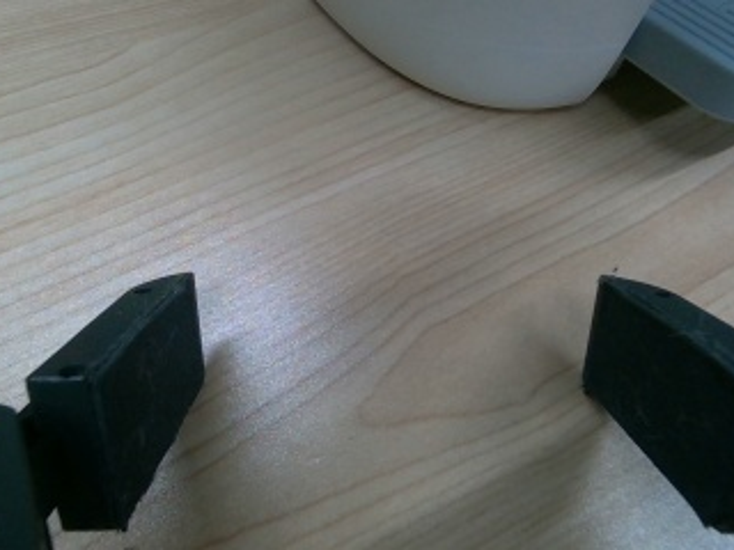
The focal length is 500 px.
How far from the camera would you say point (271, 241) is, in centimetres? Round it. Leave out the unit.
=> 12
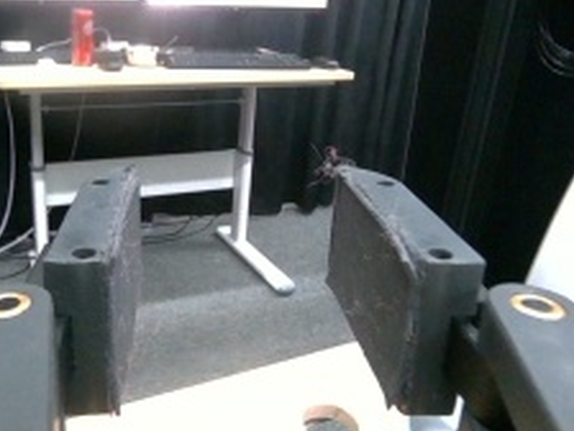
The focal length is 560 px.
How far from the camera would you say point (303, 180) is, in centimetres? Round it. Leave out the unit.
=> 249
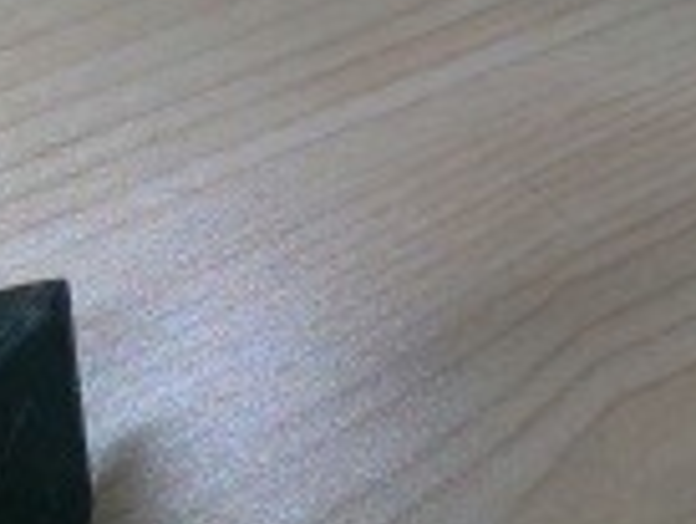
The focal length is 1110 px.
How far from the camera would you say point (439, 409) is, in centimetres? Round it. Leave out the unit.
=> 11
